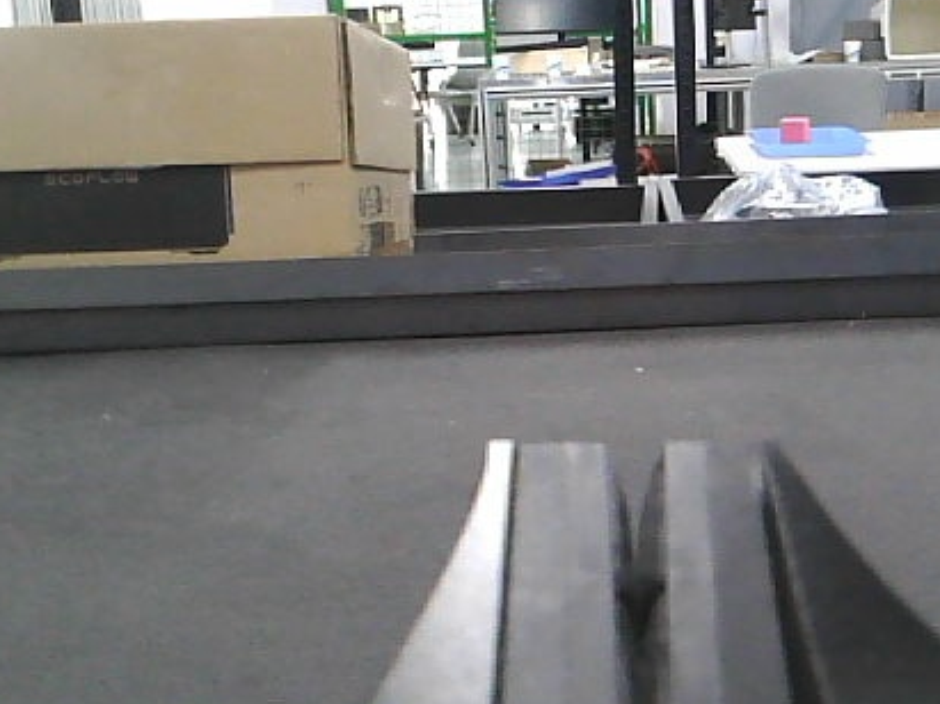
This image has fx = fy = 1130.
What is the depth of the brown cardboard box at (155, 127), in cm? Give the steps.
Real size: about 21.6 cm
Edges: (152, 25), (160, 262)
Size in pixels = sqrt((160 - 152)^2 + (262 - 25)^2) = 237 px
Distance = focal length * real size / size in pixels = 1130 * 21.6 / 237 = 103.0 cm
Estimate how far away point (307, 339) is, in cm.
102.5
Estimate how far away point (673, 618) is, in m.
0.092
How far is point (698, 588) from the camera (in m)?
0.095
